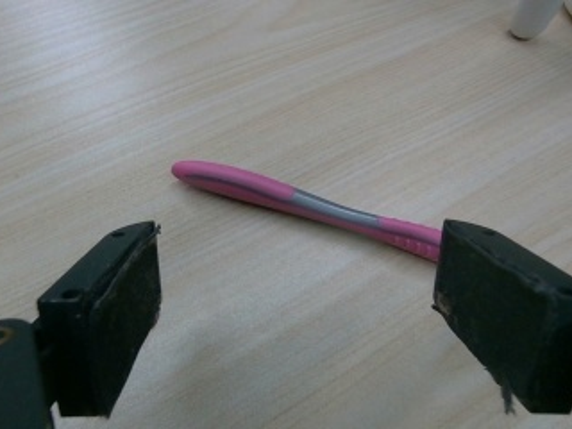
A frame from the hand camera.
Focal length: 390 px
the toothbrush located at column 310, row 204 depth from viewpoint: 14 cm
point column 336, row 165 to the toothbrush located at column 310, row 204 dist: 3 cm
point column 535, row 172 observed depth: 16 cm
